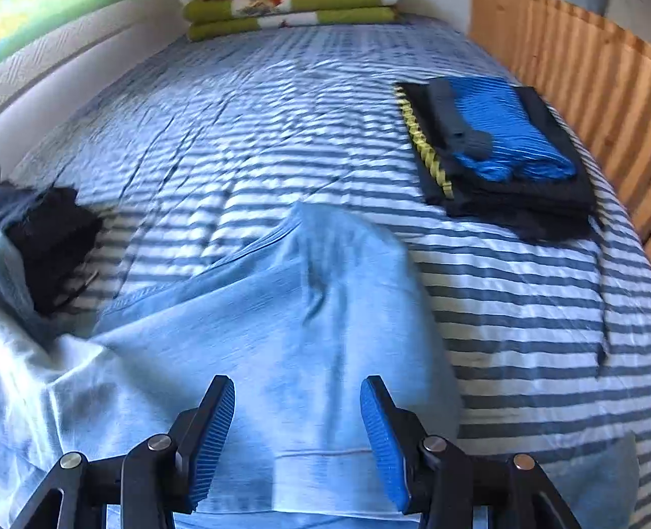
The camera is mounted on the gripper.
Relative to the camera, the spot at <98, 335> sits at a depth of 21 cm.
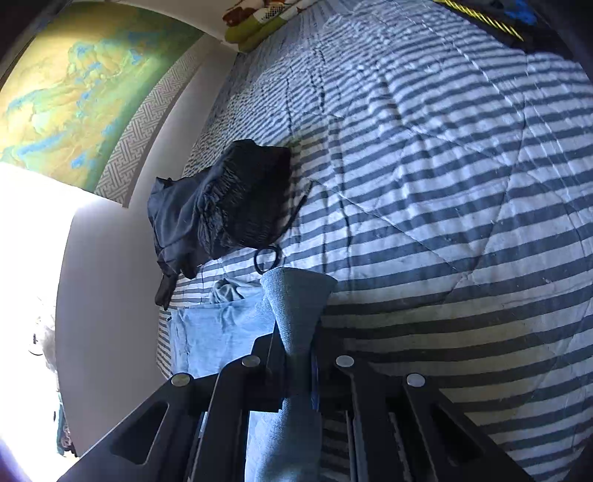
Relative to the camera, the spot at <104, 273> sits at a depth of 56 cm.
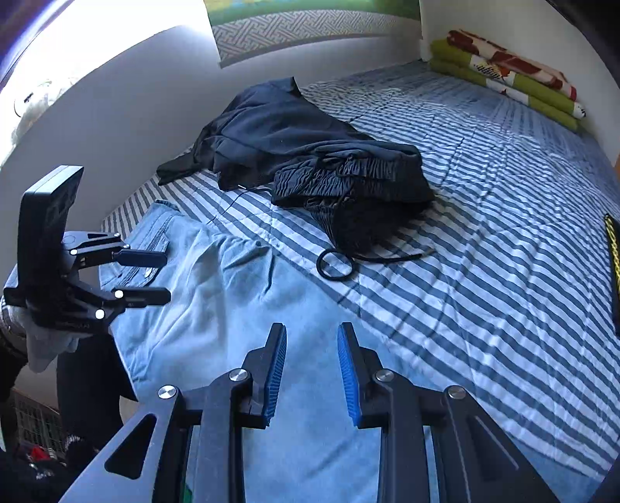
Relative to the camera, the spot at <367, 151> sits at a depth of 23 cm.
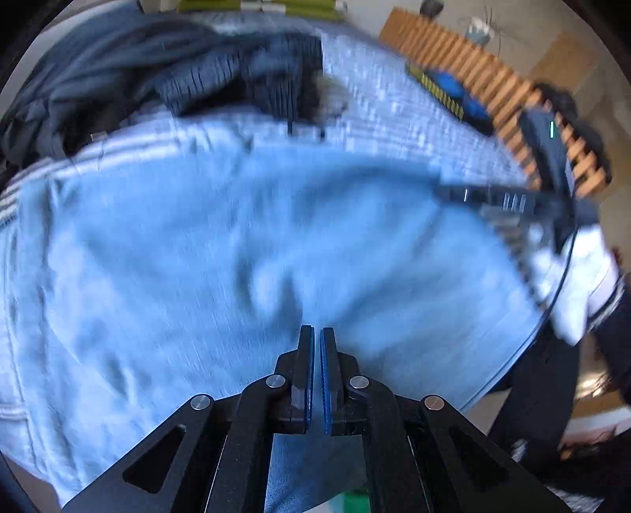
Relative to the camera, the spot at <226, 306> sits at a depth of 14 cm.
